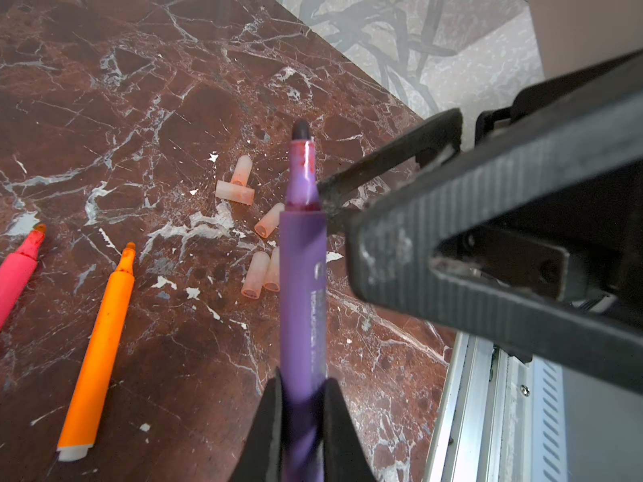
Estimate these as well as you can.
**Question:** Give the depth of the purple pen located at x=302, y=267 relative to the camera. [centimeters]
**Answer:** 7.9 cm

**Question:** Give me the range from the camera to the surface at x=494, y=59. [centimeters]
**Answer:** 50.6 cm

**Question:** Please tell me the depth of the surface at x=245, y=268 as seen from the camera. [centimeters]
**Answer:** 23.4 cm

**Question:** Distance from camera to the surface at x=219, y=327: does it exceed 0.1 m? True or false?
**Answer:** True

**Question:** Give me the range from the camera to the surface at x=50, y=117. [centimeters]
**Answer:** 22.7 cm

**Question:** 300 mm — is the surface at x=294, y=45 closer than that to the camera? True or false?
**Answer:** False

